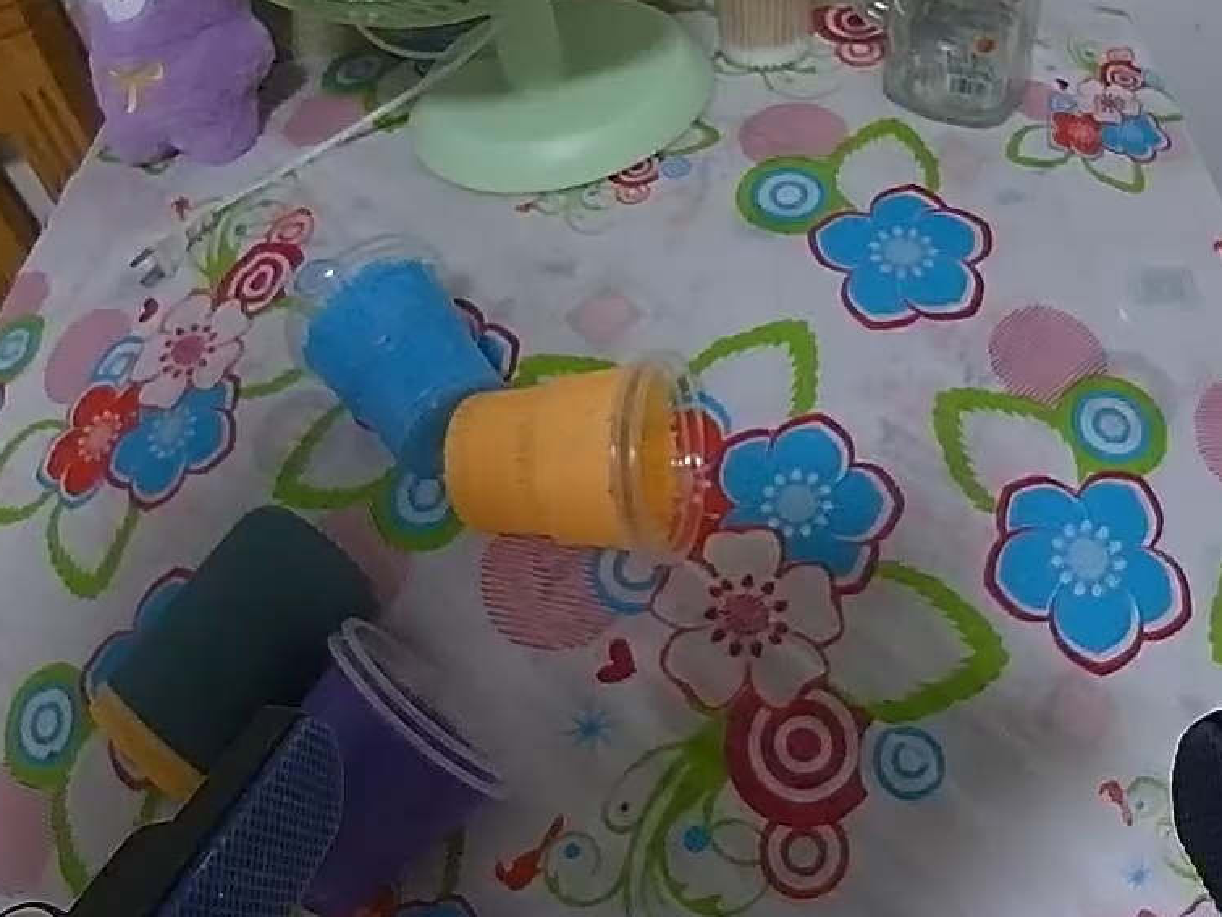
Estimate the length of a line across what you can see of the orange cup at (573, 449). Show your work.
True size ≈ 6.0 cm
Endpoints: (573, 374), (573, 544)
Size in pixels = 544 - 374 = 170 px
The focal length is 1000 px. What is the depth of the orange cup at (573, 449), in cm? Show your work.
Depth = focal length * true size / size in pixels = 1000 * 6.0 / 170 = 35.3 cm
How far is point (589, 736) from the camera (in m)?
0.339
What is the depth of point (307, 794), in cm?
10.0
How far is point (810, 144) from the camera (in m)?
0.517
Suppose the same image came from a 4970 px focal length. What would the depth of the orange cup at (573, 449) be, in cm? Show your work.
Depth = focal length * true size / size in pixels = 4970 * 6.0 / 170 = 175.4 cm
